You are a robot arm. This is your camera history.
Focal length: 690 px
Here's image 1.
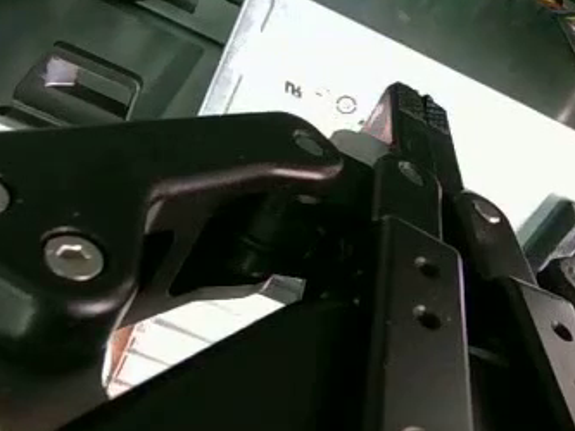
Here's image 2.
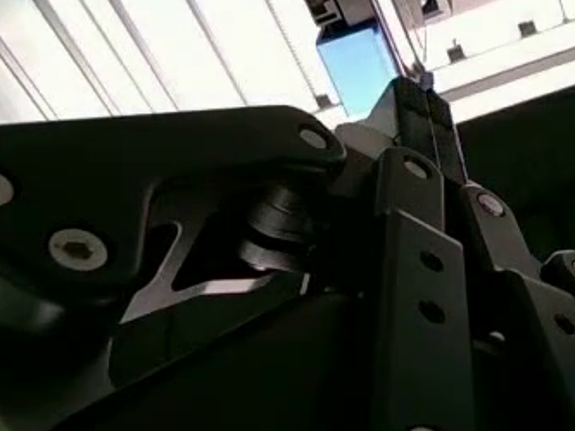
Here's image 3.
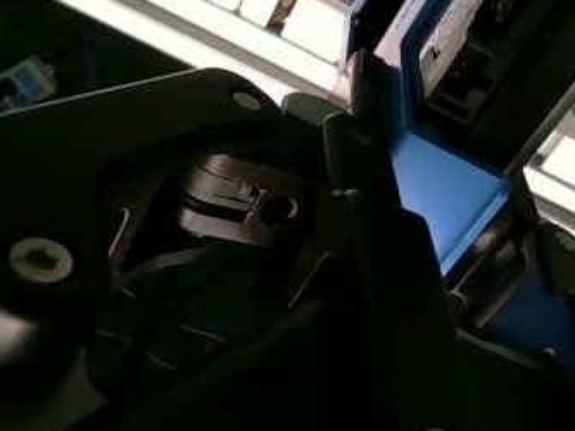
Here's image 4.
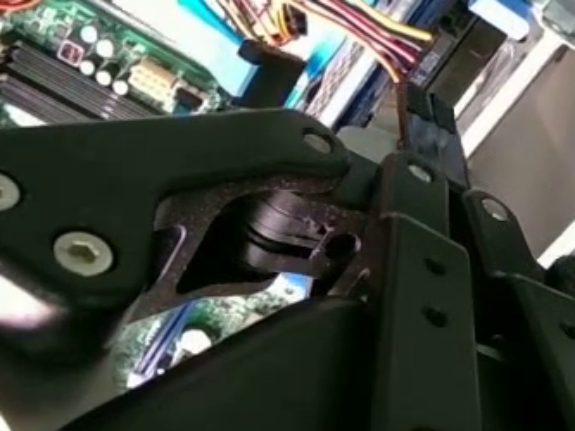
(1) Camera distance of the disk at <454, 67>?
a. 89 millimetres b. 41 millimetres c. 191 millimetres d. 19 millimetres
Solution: c
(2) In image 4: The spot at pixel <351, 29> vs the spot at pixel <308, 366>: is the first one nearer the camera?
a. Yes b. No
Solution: b
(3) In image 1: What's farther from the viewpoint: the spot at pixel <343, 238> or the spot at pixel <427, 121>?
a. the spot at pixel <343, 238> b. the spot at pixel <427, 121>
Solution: b
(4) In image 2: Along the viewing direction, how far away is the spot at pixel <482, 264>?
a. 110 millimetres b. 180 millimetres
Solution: a
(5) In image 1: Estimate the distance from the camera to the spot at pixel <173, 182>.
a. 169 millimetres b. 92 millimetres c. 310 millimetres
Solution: b
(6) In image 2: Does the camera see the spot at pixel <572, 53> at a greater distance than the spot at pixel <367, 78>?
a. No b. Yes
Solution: b
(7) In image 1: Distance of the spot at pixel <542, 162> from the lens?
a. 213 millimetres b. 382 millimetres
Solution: a
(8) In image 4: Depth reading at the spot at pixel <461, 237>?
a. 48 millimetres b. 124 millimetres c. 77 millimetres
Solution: b
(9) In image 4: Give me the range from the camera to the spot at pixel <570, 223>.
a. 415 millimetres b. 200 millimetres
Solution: b
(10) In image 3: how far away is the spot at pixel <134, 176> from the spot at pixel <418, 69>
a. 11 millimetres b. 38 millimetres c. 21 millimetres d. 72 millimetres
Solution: d
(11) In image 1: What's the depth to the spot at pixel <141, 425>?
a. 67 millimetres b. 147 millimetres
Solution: a
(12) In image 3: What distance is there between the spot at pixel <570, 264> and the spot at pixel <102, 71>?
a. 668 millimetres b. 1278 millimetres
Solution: b
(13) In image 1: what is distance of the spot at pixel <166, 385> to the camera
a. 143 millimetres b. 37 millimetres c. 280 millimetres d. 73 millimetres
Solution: d
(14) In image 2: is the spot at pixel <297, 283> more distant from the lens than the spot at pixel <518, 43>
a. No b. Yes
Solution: a
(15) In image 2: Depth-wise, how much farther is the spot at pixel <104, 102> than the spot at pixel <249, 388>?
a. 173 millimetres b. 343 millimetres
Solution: b
